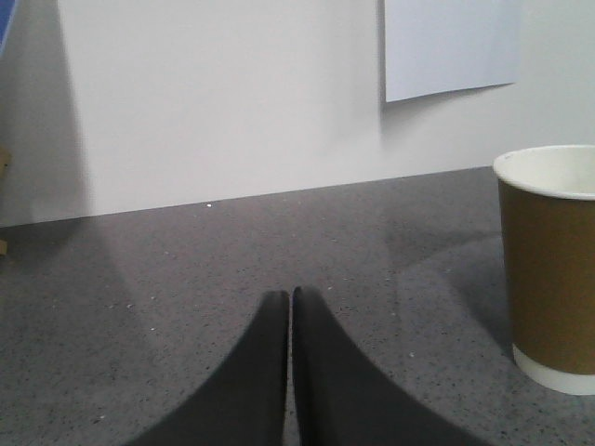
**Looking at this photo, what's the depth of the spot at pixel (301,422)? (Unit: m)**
0.103

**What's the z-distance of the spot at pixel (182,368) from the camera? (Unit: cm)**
30.8

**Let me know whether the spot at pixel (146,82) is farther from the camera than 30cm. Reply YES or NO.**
YES

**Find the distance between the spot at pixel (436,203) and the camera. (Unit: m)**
0.541

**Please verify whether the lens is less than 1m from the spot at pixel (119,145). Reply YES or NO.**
YES

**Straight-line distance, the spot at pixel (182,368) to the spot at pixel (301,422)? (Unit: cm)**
22.7

